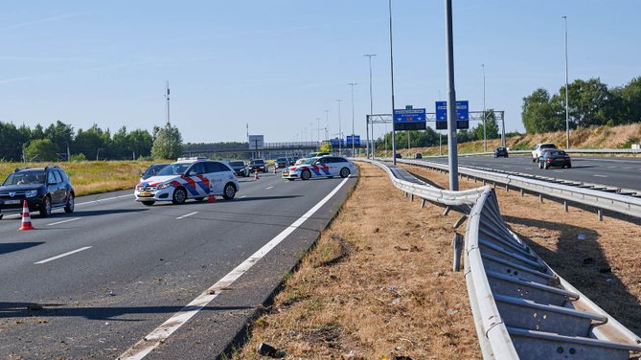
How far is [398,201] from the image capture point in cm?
2482

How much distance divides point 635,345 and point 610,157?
2619 inches

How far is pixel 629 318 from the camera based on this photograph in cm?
765

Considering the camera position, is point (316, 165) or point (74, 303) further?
point (316, 165)

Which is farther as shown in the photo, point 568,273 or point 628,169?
point 628,169

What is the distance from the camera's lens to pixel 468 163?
6841 cm

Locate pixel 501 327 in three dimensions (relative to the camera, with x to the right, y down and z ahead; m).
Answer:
(0.92, 0.75, 4.17)

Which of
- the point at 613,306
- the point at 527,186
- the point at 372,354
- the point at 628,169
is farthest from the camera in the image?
the point at 628,169

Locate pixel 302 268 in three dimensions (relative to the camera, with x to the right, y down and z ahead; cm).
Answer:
(-25, 120, 1116)

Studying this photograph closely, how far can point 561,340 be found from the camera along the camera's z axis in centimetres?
457

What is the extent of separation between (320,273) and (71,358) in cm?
455

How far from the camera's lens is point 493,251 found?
26.6 ft

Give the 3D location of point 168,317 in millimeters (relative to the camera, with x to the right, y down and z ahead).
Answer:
(-1517, 1369, 8165)

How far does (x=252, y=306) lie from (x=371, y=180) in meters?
34.4

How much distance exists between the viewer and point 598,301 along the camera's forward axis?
27.9 ft

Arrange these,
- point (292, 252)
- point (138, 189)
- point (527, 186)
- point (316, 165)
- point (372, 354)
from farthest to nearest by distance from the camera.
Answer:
point (316, 165), point (138, 189), point (527, 186), point (292, 252), point (372, 354)

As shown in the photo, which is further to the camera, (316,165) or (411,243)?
(316,165)

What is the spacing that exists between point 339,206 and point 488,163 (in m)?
43.1

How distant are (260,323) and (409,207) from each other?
47.8 ft

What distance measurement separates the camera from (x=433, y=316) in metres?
7.68

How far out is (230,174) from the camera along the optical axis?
3159cm

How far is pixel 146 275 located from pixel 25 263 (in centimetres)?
286

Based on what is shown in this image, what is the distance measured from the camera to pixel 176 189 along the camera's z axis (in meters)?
29.3
